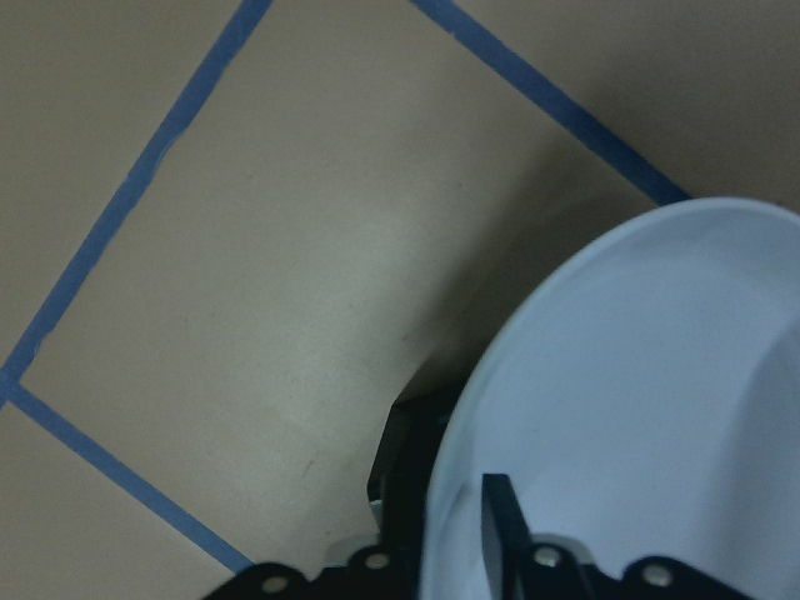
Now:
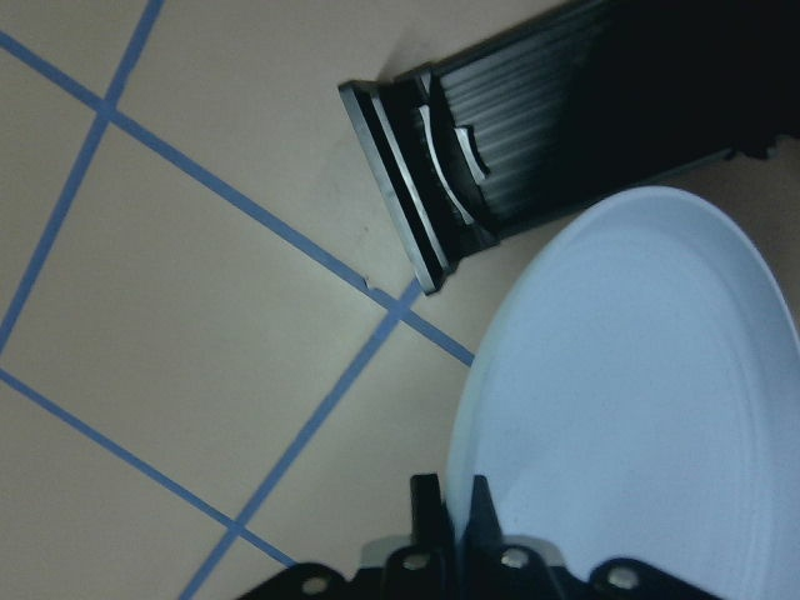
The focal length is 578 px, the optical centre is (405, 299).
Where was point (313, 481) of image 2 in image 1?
out of view
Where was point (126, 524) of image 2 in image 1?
out of view
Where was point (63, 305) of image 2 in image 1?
out of view
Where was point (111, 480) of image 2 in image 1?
out of view
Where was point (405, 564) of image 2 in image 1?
on the gripper
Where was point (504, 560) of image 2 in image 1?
on the gripper
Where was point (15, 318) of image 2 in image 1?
out of view
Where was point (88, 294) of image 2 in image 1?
out of view
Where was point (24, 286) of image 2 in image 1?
out of view
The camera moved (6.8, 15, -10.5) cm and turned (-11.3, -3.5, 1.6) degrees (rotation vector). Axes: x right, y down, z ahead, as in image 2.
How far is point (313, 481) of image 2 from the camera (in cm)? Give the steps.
In image 1: out of view, so can't triangulate
Depth ≈ 45.5 cm
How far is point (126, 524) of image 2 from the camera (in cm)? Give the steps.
In image 1: out of view, so can't triangulate
Depth ≈ 49.9 cm
